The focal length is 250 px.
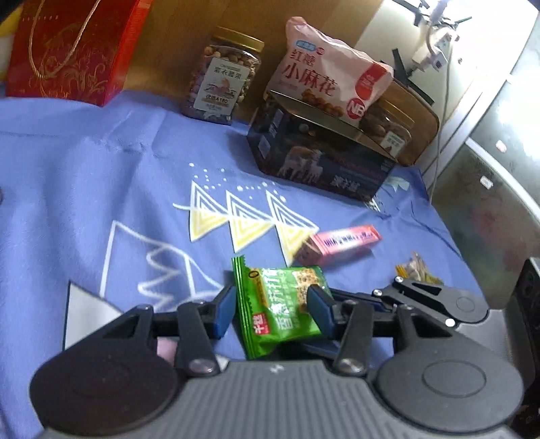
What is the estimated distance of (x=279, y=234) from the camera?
23.1 centimetres

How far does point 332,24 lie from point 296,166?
0.34 meters

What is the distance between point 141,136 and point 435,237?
54.3 centimetres

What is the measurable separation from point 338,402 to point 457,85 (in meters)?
0.84

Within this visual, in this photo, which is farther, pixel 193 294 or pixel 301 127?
pixel 301 127

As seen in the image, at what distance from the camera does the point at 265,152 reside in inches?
12.03

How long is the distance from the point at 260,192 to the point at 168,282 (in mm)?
148

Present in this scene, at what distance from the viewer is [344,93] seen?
0.40 metres

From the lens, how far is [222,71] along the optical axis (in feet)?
1.03

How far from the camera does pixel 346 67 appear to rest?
380mm

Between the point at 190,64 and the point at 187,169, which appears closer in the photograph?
the point at 187,169

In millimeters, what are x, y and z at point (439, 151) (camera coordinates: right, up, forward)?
(497, 242, 621)

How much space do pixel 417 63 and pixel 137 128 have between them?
0.59 m

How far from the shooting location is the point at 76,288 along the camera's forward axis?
10.9cm

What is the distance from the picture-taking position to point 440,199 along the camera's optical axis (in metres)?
0.63

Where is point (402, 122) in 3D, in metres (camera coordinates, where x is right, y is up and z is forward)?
(0.267, 0.230, 0.450)

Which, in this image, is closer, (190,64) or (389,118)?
(190,64)

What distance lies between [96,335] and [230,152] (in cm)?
27.9

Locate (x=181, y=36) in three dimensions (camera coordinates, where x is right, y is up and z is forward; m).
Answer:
(-0.166, 0.339, 0.316)

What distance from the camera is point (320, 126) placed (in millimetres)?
280

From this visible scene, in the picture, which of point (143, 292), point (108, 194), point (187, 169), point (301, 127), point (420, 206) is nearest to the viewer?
point (143, 292)

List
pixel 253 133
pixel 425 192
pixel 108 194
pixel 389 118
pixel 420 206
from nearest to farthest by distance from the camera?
pixel 108 194
pixel 253 133
pixel 389 118
pixel 420 206
pixel 425 192

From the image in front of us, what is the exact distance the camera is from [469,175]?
54.7 centimetres
